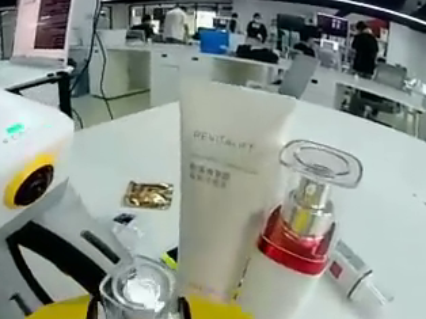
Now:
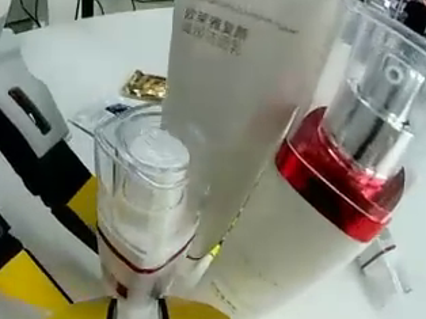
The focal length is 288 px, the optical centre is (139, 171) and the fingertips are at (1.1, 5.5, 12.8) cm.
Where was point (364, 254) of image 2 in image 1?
[343, 285]
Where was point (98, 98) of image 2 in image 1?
[104, 211]
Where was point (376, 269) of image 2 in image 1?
[360, 292]
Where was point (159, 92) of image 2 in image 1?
[154, 198]
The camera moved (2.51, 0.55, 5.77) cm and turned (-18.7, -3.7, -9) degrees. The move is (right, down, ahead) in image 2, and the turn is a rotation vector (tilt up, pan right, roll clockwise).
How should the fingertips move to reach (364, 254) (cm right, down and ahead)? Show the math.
Match in image 1: (343, 285)
Lens distortion: too large to triangulate
Depth by eye ≈ 16.8 cm
Right of the camera ≈ 17.7 cm
Down from the camera ≈ 6.6 cm
Offset = (right, down, depth) − fingertips = (17.7, 6.6, 16.8) − (1.1, 5.5, 12.8) = (16.6, 1.1, 4.0) cm
Between the fingers? no
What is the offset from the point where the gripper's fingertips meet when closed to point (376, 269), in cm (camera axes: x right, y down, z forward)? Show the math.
Match in image 1: (360, 292)
Lens distortion: too large to triangulate
Depth by eye ≈ 15.5 cm
Right of the camera ≈ 18.3 cm
Down from the camera ≈ 7.5 cm
Offset = (right, down, depth) − fingertips = (18.3, 7.5, 15.5) − (1.1, 5.5, 12.8) = (17.2, 2.0, 2.7) cm
Between the fingers? no
